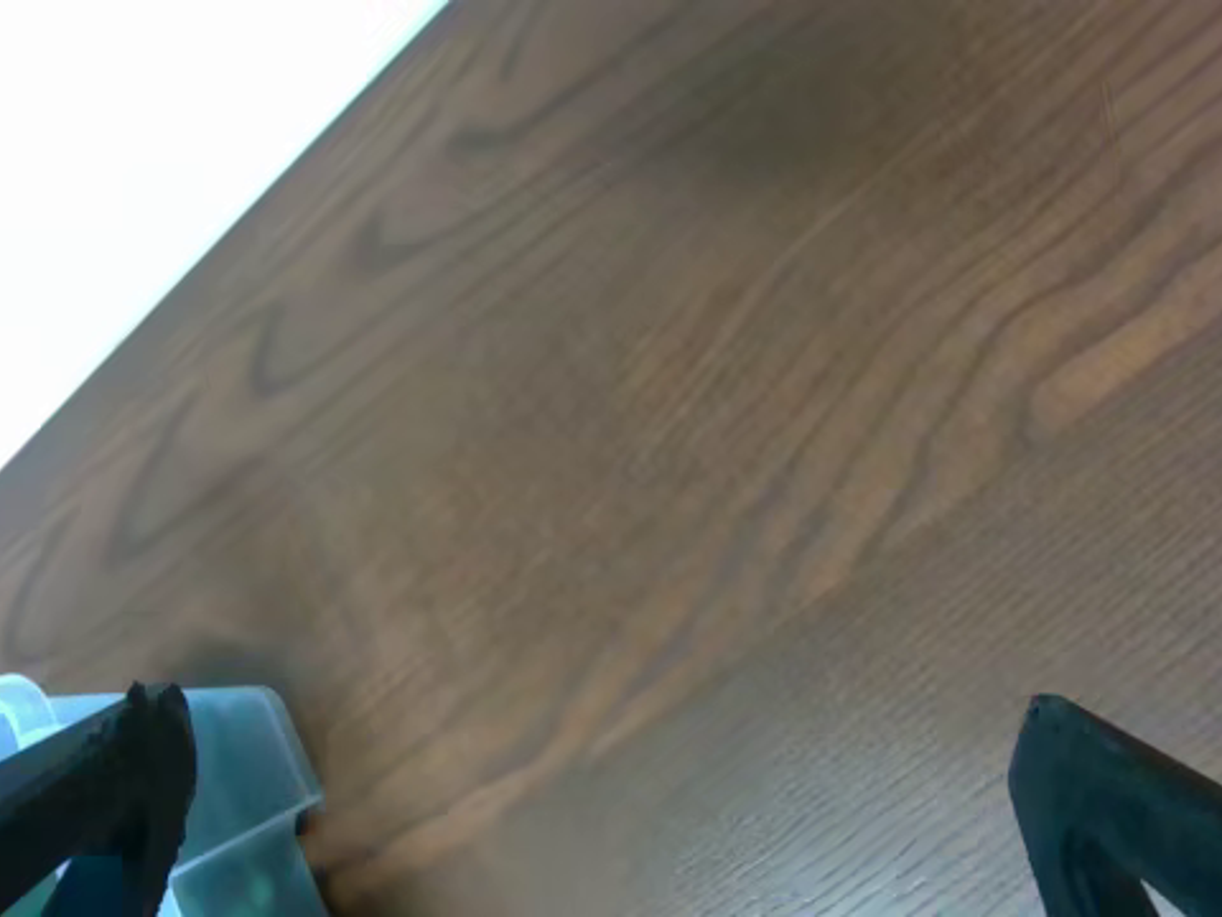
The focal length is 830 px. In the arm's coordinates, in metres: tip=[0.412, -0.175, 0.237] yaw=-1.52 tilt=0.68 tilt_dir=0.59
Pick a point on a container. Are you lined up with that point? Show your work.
Container: at (232, 762)
Where the gripper would land if it went straight down: (849, 628)
Gap right in the picture ≈ -0.262 m
Gap up in the picture ≈ -0.066 m
Picture right, in the arm's axes = (cos(yaw), sin(yaw)) = (cos(-1.52), sin(-1.52)) = (0.051, -0.999)
Picture up, in the arm's axes = (-sin(yaw), cos(yaw)) = (0.999, 0.051)
Move = gap right × picture right + gap up × picture up = -0.262 × (0.051, -0.999) + (-0.066) × (0.999, 0.051) = (-0.079, 0.258) m
New position = tip + move = (0.412, -0.175) + (-0.079, 0.258) = (0.333, 0.083) m
Length of the move = √((-0.079)² + 0.258²) = 0.270 m
Lined up (within 0.02 m)? 0.270 ≥ 0.02, so no
